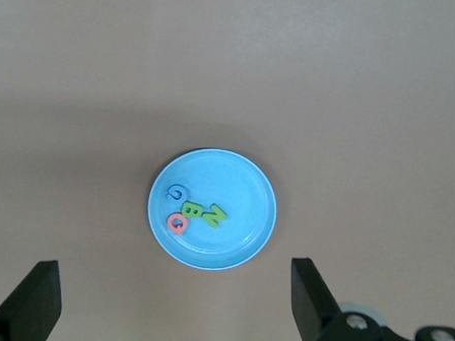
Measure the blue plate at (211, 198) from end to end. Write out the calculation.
Physical size ≈ 19.6 cm
Endpoints: (148, 209), (275, 209)
Size in the image = 275 − 148 = 127 px
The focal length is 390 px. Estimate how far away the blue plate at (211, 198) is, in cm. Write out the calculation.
Distance = focal length × physical size / size in the image = 390 × 19.6 / 127 = 60.2 cm
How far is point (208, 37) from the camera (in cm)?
58.6
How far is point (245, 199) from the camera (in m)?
0.619
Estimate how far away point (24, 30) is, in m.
0.595
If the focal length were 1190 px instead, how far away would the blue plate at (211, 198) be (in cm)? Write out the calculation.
Distance = focal length × physical size / size in the image = 1190 × 19.6 / 127 = 183.7 cm
